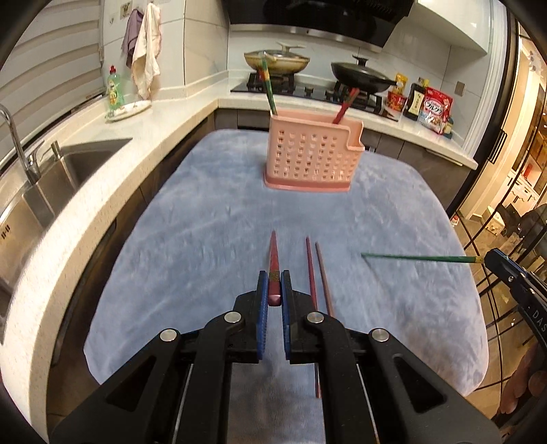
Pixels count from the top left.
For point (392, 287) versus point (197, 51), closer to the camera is point (392, 287).
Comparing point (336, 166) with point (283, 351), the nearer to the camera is point (283, 351).
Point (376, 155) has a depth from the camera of 59.6 centimeters.
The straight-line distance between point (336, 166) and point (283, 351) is 33.5 centimeters.
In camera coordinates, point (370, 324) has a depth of 24.4 centimeters.
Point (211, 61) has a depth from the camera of 80.9 centimeters.
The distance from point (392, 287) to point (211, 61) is 117.9 centimeters.
